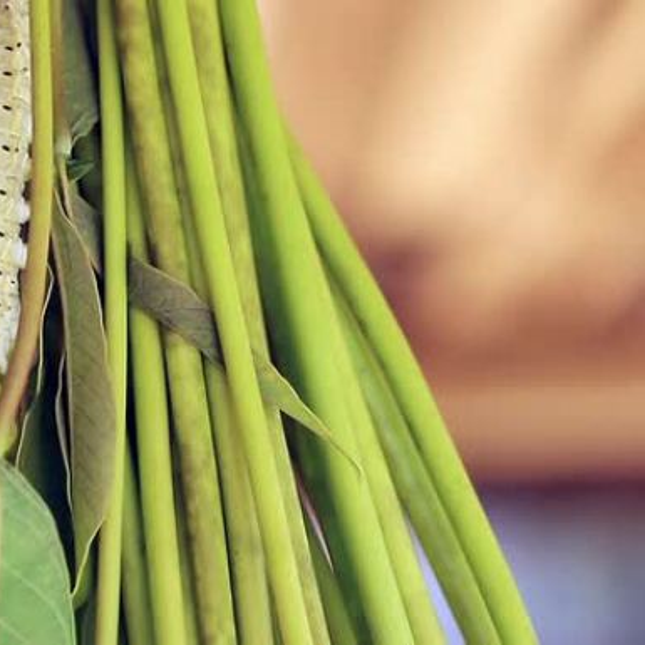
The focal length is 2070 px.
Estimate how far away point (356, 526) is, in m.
0.34
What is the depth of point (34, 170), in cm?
33.4
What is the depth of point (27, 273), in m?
0.33
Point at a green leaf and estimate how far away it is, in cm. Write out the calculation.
Position in the image: (86, 391)
Edge pixels: (59, 213), (79, 582)
Span in pixels = sqrt((79 - 59)**2 + (582 - 213)**2) = 370 px
True span ~ 6.0 cm
Distance from the camera = focal length * true span / span in pixels = 2070 * 6.0 / 370 = 33.6 cm
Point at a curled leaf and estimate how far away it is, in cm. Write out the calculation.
Position in the image: (206, 340)
Edge pixels: (128, 267), (357, 461)
Span in pixels = sqrt((357 - 128)**2 + (461 - 267)**2) = 300 px
True span ~ 5.1 cm
Distance from the camera = focal length * true span / span in pixels = 2070 * 5.1 / 300 = 35.2 cm
